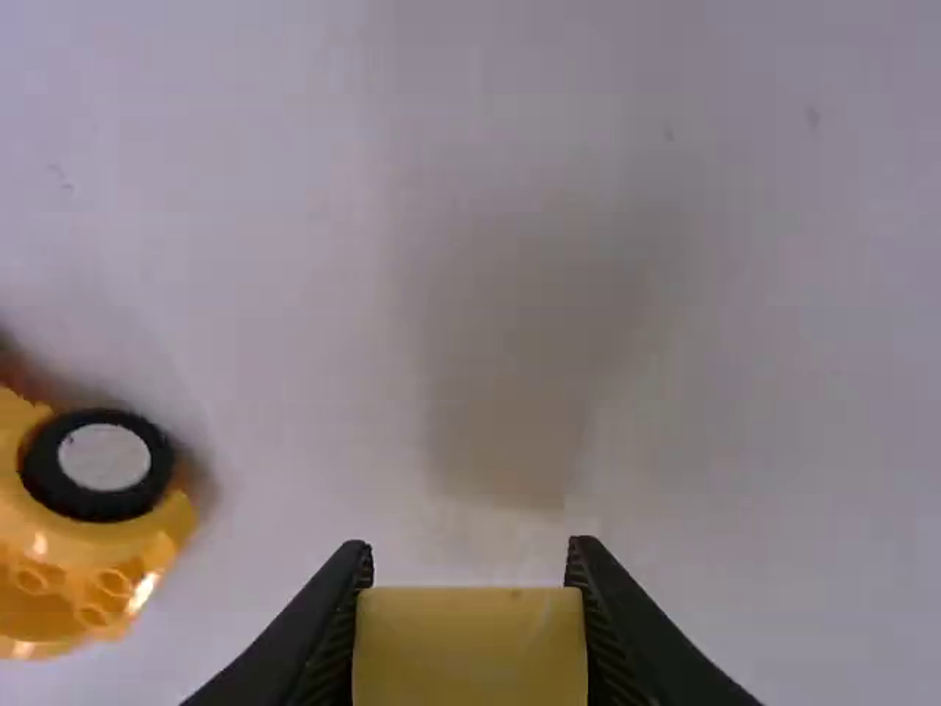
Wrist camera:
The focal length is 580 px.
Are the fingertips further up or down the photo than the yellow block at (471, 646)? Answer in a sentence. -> The fingertips are further up in the photo.
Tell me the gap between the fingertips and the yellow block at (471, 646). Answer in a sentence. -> The Euclidean distance from the gripper fingertips to the yellow block at (471, 646) is 1.9 cm.
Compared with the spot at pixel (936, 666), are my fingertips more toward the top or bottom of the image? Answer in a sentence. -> The fingertips are nearer the top of the image than the spot at pixel (936, 666).
